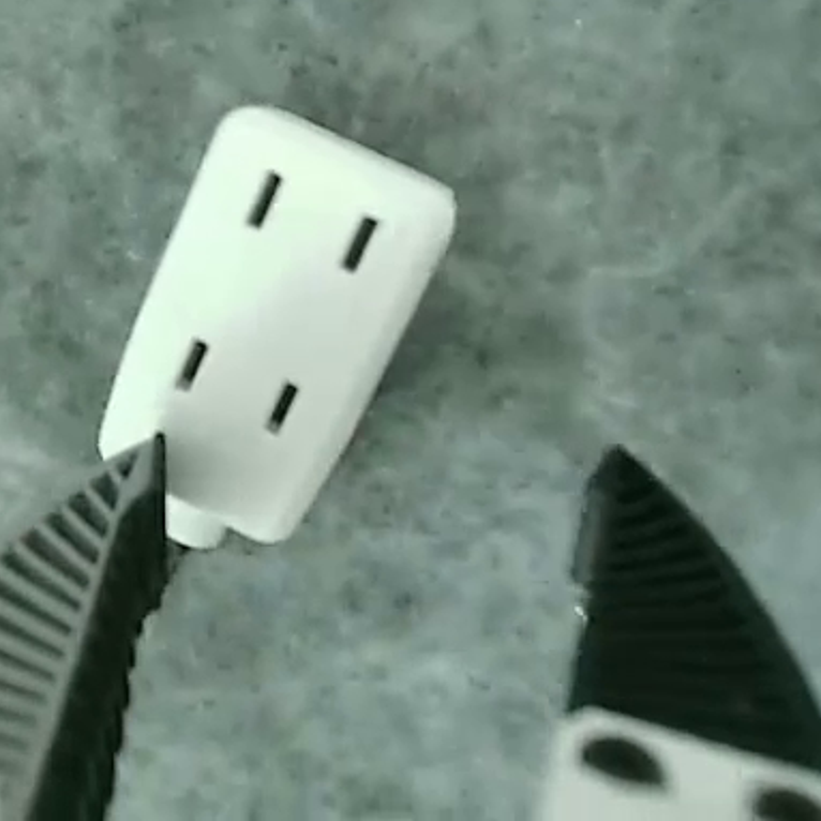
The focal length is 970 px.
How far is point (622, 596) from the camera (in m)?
0.096
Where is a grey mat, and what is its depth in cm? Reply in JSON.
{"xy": [706, 52], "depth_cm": 12.9}
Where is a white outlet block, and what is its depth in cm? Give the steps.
Location: (281, 318)
Endpoints: (149, 288), (373, 391)
Size in the image = sqrt((373 - 149)**2 + (391 - 288)**2) = 247 px
Real size ~ 3.0 cm
Depth = focal length * real size / size in the image = 970 * 3.0 / 247 = 11.8 cm
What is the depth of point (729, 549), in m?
0.134
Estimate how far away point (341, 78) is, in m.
0.132
